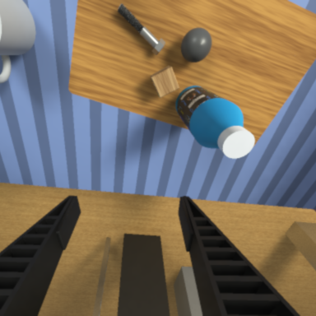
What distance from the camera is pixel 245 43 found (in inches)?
11.37

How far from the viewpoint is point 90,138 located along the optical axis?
0.34 meters

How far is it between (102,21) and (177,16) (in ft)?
0.36

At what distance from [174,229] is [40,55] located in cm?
148.1

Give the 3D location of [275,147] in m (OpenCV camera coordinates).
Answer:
(0.242, -0.021, 0.394)

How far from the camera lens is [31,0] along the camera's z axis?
229 millimetres

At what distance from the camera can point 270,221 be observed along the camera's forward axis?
154.0 centimetres

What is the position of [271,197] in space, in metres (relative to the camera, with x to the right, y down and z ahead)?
(0.276, 0.097, 0.467)

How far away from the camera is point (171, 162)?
0.39 meters

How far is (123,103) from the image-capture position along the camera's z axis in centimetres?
31.3

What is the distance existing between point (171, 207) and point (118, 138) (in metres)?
1.11

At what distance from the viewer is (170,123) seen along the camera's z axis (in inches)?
13.44

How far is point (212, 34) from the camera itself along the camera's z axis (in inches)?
10.91

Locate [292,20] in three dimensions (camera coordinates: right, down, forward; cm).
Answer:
(19.6, -20.3, 28.1)

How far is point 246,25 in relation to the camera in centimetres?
27.8

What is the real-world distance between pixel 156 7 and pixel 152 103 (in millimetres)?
133

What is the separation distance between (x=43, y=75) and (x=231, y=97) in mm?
325
